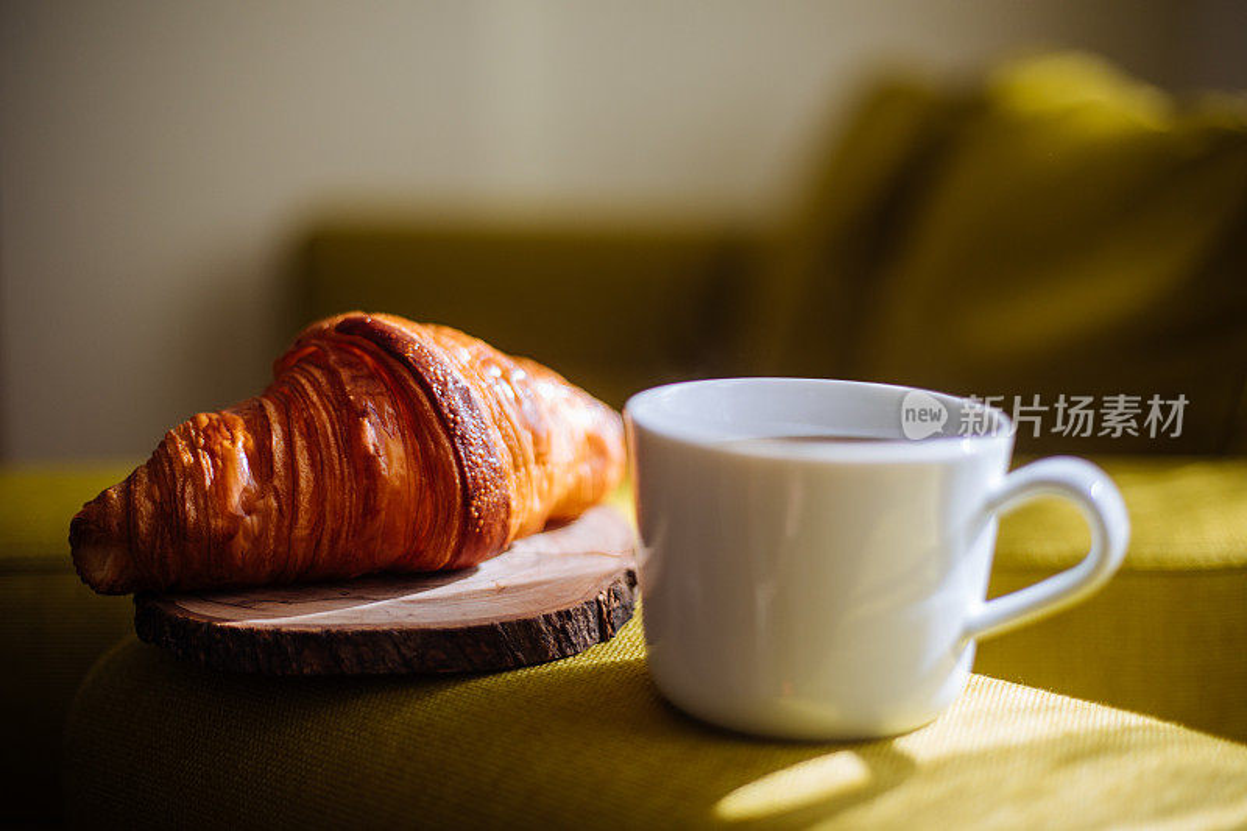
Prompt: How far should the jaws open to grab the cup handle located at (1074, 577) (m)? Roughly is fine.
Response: 0.03

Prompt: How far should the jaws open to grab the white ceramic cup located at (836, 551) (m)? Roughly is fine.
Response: 0.08

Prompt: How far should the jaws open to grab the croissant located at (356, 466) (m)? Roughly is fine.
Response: 0.07

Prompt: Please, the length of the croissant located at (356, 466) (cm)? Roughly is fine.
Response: 15

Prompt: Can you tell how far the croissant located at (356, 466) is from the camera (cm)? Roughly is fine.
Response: 42

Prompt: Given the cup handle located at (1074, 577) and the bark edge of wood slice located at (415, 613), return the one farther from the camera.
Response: bark edge of wood slice

